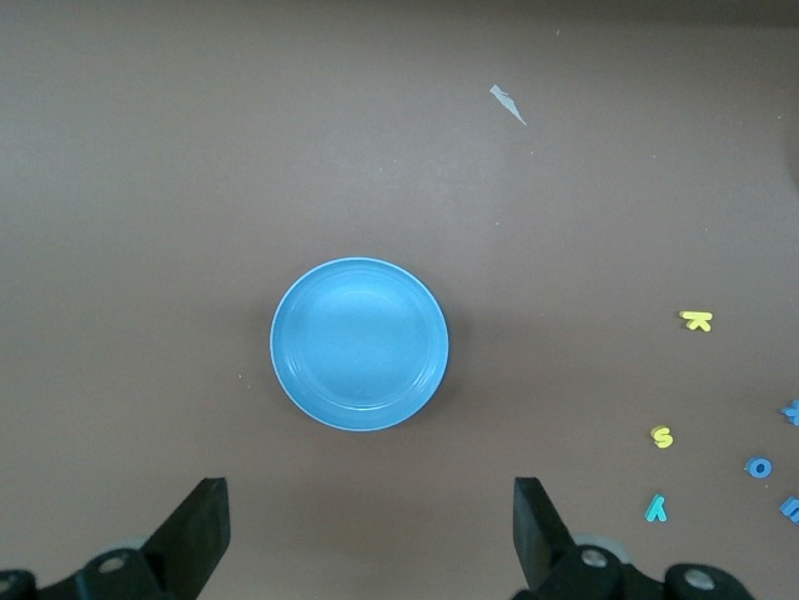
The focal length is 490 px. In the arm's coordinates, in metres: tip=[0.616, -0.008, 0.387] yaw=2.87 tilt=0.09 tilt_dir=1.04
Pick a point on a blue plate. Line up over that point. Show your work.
Blue plate: pixel (358, 343)
Where the gripper would land: (401, 301)
Error right in the picture ≈ -0.050 m
Error up in the picture ≈ -0.047 m
Picture right, in the arm's axes = (cos(yaw), sin(yaw)) = (cos(2.87), sin(2.87)) = (-0.963, 0.268)
Picture up, in the arm's axes = (-sin(yaw), cos(yaw)) = (-0.268, -0.963)
Move = error right × picture right + error up × picture up = -0.050 × (-0.963, 0.268) + (-0.047) × (-0.268, -0.963) = (0.061, 0.032) m
New position = tip + move = (0.616, -0.008) + (0.061, 0.032) = (0.677, 0.024) m
Length of the move = √(0.061² + 0.032²) = 0.069 m
Lined up to begin with (within 0.02 m)? 0.069 ≥ 0.02, so no
